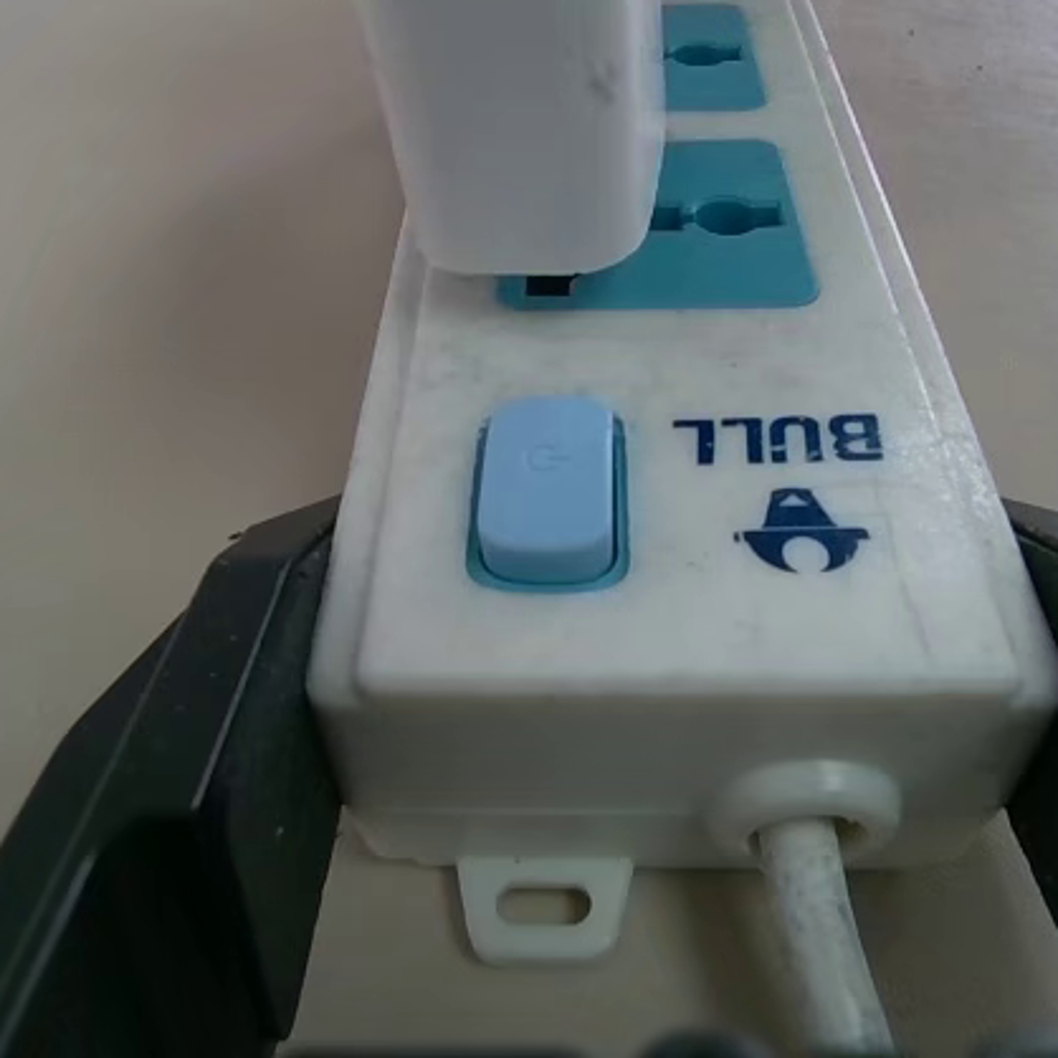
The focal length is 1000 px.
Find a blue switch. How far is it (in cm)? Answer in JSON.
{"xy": [545, 489], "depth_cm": 8.2}
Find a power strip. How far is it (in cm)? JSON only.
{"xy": [816, 641], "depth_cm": 7.5}
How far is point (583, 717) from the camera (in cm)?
7.5
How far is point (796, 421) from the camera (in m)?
0.091
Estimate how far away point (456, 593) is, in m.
0.078
